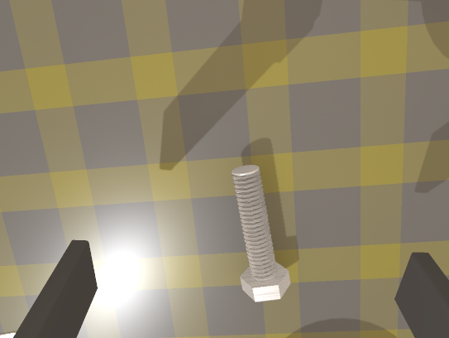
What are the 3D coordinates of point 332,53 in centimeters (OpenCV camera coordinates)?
(4.3, -4.5, 13.4)

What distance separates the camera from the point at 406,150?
0.143 metres

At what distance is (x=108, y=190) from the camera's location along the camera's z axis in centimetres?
15.6

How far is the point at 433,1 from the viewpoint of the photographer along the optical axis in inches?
4.99

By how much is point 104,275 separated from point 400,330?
0.146 metres

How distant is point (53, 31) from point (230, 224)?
111 mm

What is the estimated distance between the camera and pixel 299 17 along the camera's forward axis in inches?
5.15

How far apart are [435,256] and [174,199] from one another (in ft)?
0.395

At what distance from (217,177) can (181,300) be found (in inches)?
2.61

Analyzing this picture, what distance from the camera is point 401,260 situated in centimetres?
15.7

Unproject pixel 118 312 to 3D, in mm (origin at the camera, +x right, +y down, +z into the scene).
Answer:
(-54, 72, 174)

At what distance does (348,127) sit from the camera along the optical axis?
14.2 cm

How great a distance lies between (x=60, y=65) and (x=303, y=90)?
4.01 inches

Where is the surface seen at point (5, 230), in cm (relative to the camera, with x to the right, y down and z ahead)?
(-10.6, 3.0, 16.4)

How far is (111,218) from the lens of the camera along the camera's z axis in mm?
159

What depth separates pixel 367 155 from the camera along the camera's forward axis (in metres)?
0.145

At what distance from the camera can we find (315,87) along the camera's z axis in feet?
0.452
